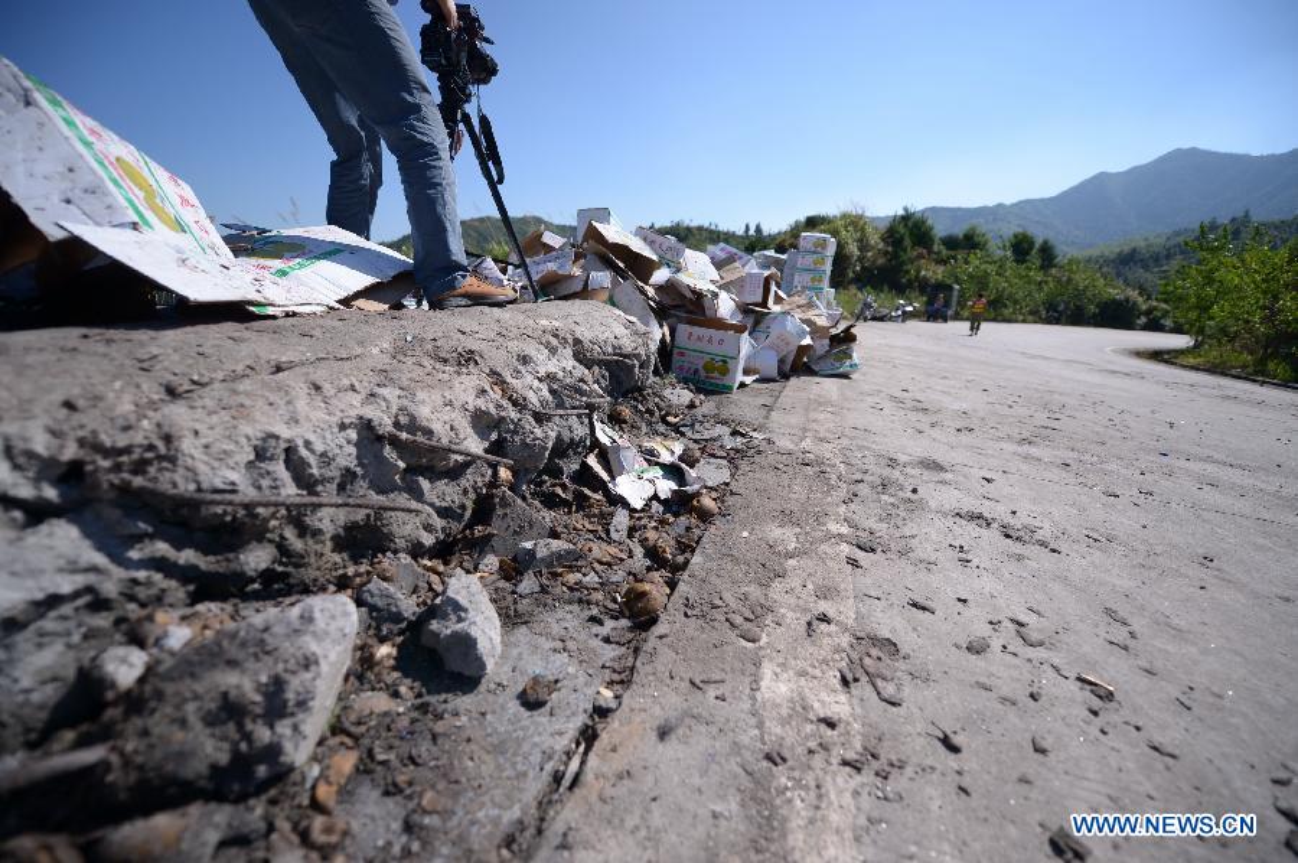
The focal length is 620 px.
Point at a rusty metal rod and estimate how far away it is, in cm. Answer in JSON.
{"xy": [279, 500], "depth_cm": 75.8}
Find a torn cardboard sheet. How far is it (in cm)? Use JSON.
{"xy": [258, 266], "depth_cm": 127.1}
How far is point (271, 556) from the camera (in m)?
0.768
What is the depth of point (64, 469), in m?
0.644
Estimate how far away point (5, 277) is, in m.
0.870
